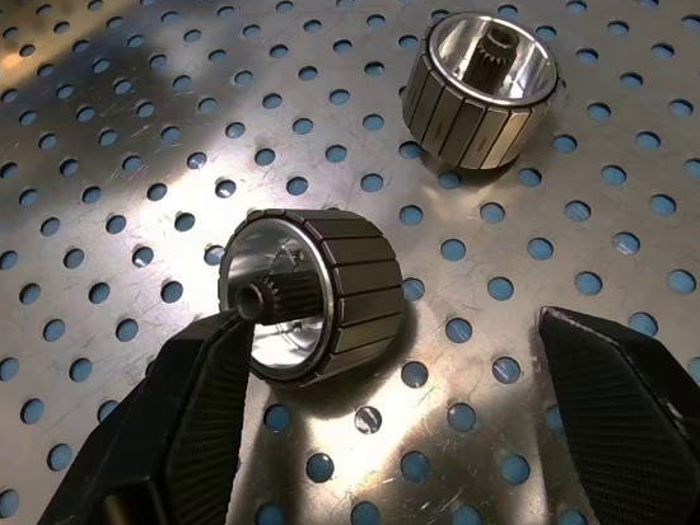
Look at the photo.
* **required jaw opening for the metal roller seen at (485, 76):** 3 centimeters
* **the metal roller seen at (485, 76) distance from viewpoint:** 11 centimeters
